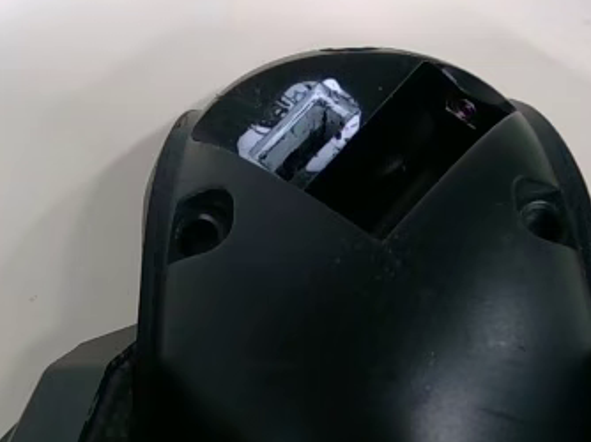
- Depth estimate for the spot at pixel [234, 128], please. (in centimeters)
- ~9.3 cm.
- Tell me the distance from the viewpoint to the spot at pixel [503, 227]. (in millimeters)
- ~83 mm.
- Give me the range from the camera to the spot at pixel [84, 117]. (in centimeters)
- ~12.7 cm.
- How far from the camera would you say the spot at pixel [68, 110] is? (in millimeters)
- ~128 mm.
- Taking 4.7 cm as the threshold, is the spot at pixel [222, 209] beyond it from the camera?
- Yep.
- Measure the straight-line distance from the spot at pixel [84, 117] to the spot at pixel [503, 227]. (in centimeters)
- ~7.9 cm.
